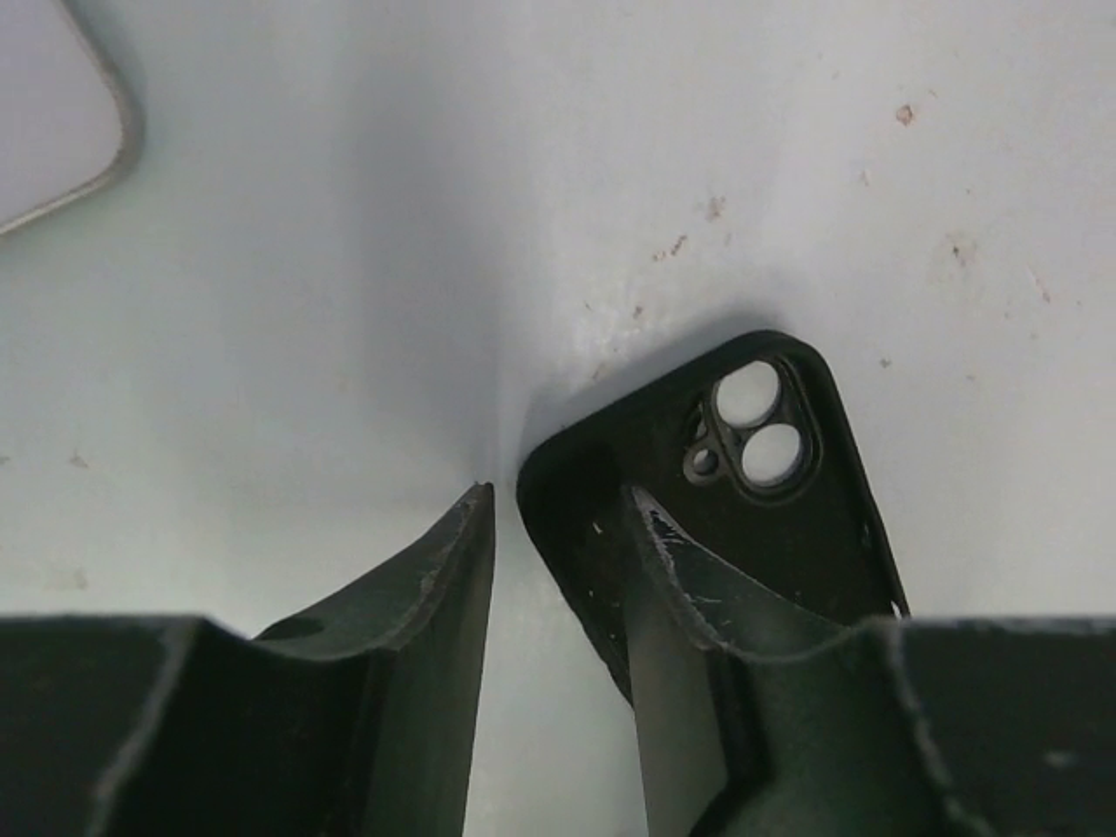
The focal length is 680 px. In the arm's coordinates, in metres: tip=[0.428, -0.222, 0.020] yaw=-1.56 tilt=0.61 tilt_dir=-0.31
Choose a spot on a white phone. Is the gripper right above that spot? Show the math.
White phone: pixel (67, 121)
Where the gripper would land: (549, 498)
Error right in the image ~ -0.080 m
Error up in the image ~ 0.077 m
Image right, in the arm's axes = (cos(yaw), sin(yaw)) = (cos(-1.56), sin(-1.56)) = (0.011, -1.000)
Image up, in the arm's axes = (-sin(yaw), cos(yaw)) = (1.000, 0.011)
Move = error right * image right + error up * image up = -0.080 * (0.011, -1.000) + 0.077 * (1.000, 0.011) = (0.076, 0.081) m
Target = tip + move = (0.428, -0.222) + (0.076, 0.081) = (0.504, -0.141) m
Distance to move = sqrt(0.076**2 + 0.081**2) = 0.111 m
Lined up (within 0.02 m)? 0.111 >= 0.02, so no
